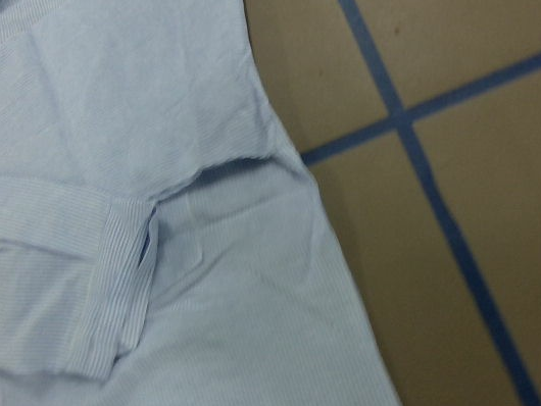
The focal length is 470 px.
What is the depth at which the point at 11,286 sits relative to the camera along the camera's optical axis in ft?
1.081

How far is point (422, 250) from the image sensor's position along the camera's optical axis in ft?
0.845

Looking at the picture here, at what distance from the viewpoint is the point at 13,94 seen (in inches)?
14.67

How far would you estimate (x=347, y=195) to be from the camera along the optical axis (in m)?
0.276

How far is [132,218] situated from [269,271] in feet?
0.326

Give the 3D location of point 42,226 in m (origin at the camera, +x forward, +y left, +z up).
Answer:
(0.331, 0.156, -0.016)

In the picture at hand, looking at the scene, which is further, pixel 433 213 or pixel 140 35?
pixel 140 35

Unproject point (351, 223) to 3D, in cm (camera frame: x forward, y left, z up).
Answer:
(27.2, -4.7, -1.2)

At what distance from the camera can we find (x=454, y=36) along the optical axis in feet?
0.899

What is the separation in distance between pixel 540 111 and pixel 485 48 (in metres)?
0.049

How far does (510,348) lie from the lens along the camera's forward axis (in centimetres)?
23.5

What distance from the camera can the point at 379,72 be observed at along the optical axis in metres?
0.284

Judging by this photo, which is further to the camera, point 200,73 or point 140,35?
point 140,35

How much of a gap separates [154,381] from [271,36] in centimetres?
22.9

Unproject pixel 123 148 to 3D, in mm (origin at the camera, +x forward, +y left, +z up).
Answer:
(327, 100, 37)

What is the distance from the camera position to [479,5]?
0.273m

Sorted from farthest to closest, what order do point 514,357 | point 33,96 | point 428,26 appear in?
point 33,96, point 428,26, point 514,357

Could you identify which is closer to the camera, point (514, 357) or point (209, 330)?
point (514, 357)

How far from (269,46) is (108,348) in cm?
21.8

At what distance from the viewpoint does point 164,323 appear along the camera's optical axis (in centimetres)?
29.3

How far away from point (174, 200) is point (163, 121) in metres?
0.055

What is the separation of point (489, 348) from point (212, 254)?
164mm

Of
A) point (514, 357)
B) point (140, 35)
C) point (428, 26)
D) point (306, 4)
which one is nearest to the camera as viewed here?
point (514, 357)
